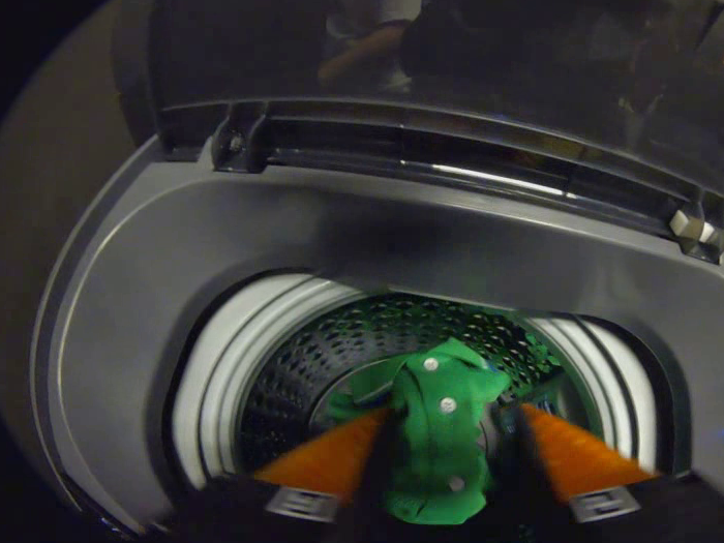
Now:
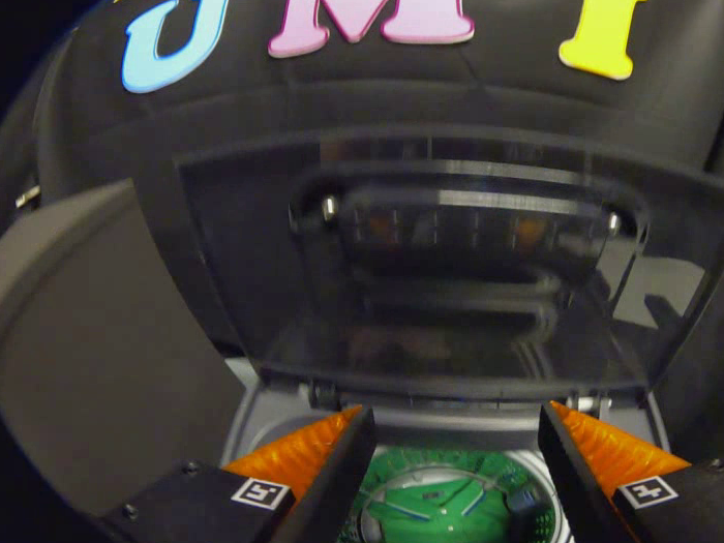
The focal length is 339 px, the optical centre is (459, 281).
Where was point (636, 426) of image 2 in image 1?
out of view
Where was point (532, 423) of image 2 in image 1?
[614, 224]
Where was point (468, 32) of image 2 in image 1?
out of view
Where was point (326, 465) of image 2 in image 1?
on the gripper
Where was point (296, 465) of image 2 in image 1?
on the gripper
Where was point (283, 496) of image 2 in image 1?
on the gripper
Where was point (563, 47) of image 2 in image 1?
out of view
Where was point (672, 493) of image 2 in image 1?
on the gripper
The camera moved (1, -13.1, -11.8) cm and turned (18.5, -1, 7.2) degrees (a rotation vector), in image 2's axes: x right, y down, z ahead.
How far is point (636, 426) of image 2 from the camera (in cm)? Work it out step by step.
Same point in image 1: out of view, so can't triangulate
Depth: about 27.1 cm
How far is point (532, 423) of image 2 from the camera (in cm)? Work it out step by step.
Same point in image 1: (614, 224)
Lens distortion: too large to triangulate
Depth: about 26.2 cm
